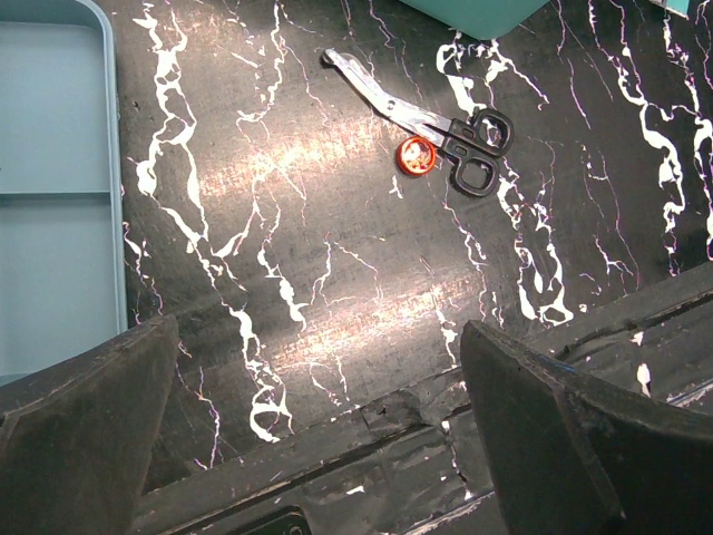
Prompt: How far off is the inner tray at 45,112 from whoever took this picture?
Response: 10.6 in

Prompt: Is the spot at 397,289 nearer to the point the photo was taken from than the spot at 120,124? Reply YES or NO.
Response: NO

Prompt: Q: distance between the spot at 120,124 and the inner tray at 45,112?
Response: 1.7 in

Prompt: which is nearer, the spot at 443,77 or the spot at 137,157
Response: the spot at 137,157

